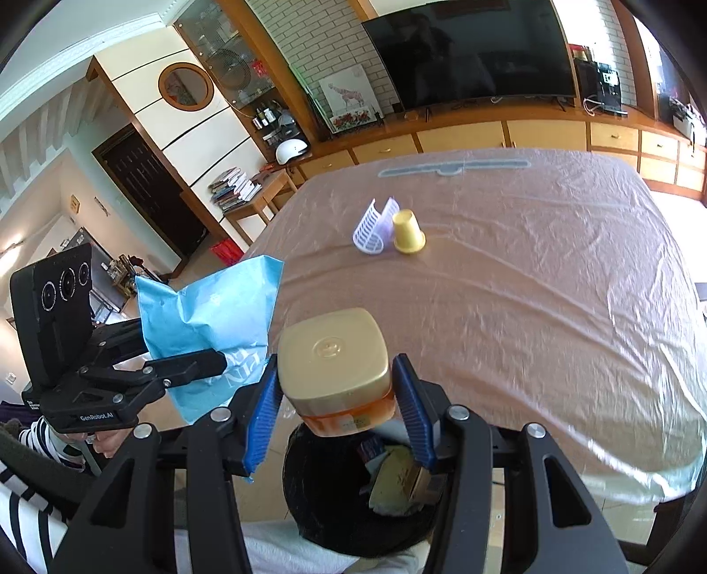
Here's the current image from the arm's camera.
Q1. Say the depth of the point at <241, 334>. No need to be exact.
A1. 16 centimetres

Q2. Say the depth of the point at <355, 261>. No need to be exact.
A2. 33 centimetres

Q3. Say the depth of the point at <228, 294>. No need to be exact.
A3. 15 centimetres

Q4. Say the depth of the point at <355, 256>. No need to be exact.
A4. 34 centimetres

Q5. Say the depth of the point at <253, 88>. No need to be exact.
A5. 169 centimetres

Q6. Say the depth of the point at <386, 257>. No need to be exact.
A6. 31 centimetres

